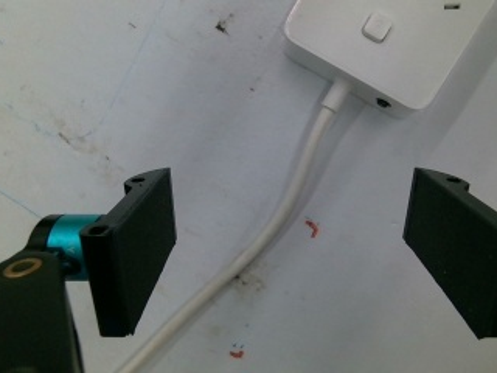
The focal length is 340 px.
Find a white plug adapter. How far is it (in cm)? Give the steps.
Position in the image: (387, 44)
Endpoints: (291, 58), (458, 58)
Apparent size = 458 - 291 = 167 px
True size ≈ 8.8 cm
Depth = focal length * true size / apparent size = 340 * 8.8 / 167 = 17.9 cm
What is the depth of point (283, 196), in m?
0.21
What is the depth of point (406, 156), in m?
0.20
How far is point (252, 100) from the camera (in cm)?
21.3
